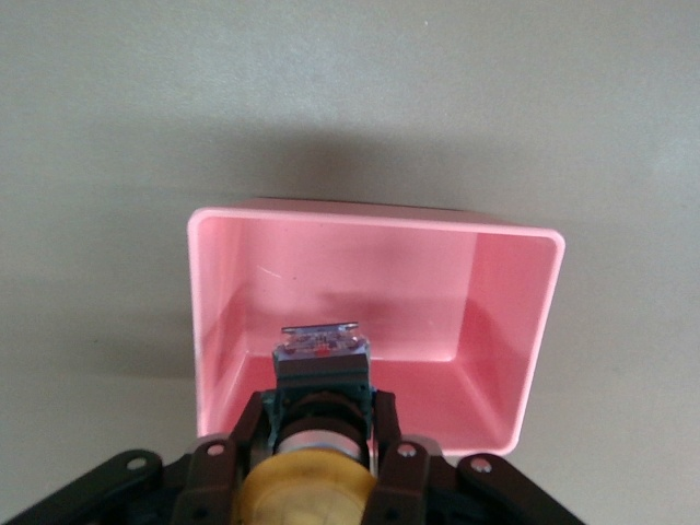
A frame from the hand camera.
The distance between the camera and point [677, 219] comes out to 25 cm.
From where the picture was taken, point [439, 108] is about 22 cm away.
Behind point [301, 407], at a greater camera distance, sits point [324, 248], by 9 cm.
Point [501, 251] has a depth from the camera of 21 cm.
